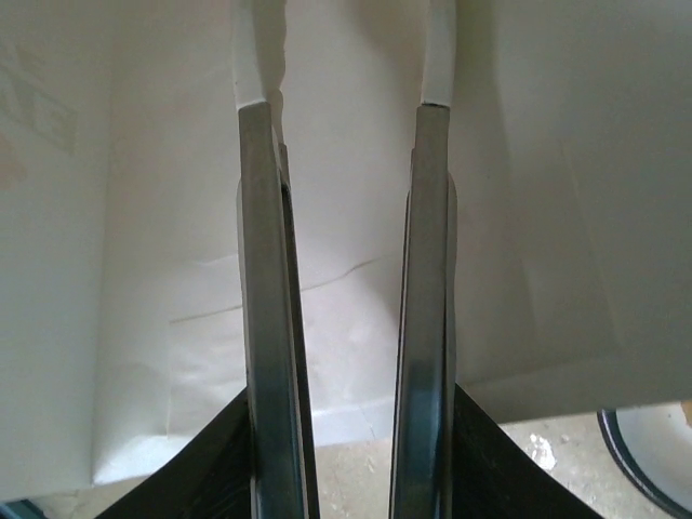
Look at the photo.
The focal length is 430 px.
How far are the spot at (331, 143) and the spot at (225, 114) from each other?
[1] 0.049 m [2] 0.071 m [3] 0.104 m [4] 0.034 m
[2] 0.071 m
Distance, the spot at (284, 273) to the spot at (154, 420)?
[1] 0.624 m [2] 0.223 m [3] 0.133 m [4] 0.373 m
[2] 0.223 m
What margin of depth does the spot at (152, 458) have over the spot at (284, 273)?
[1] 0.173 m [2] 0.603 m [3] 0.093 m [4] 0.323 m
[1] 0.173 m
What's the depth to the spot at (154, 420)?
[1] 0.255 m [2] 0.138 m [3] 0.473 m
[1] 0.255 m
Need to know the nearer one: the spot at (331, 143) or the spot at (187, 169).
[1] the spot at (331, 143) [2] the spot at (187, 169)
[1] the spot at (331, 143)
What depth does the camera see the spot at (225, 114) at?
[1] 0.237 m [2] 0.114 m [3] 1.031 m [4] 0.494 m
[1] 0.237 m
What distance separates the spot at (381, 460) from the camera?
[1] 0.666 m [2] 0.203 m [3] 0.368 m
[2] 0.203 m
